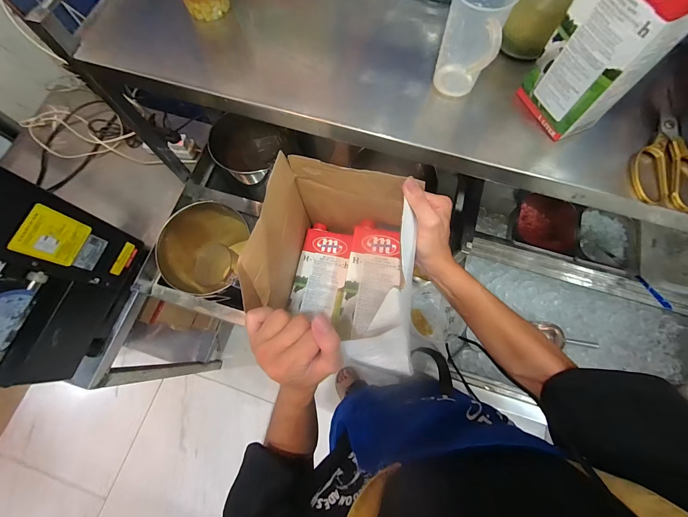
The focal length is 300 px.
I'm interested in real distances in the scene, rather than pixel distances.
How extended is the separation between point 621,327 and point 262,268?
1.10m

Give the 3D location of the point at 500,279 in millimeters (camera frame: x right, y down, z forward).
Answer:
(500, 68, 970)

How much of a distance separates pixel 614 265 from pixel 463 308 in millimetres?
622

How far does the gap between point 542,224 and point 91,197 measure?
1425mm

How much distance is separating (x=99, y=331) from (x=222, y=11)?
0.73 meters

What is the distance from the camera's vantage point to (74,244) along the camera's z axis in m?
0.59

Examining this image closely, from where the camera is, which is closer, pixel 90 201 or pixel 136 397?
pixel 90 201

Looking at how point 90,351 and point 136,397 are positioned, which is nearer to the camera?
point 90,351

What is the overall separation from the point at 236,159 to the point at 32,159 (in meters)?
0.76

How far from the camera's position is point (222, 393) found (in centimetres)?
142.4

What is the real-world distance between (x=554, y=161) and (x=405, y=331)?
1.423 ft

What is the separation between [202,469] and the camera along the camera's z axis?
132.9cm

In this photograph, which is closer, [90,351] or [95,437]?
[90,351]

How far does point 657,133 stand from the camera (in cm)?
39.5

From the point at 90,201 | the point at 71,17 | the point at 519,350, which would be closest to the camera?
the point at 519,350

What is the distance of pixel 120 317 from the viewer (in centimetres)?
76.2

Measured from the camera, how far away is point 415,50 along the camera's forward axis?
1.550 ft

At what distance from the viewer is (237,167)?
2.729 ft

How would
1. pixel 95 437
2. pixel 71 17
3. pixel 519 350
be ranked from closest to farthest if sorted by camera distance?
1. pixel 519 350
2. pixel 71 17
3. pixel 95 437

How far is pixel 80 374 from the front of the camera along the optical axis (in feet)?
2.32

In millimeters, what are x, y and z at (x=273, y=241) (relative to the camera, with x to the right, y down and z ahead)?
(-88, -21, 377)

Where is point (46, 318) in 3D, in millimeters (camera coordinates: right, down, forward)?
(-588, 119, 601)

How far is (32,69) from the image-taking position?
911 millimetres
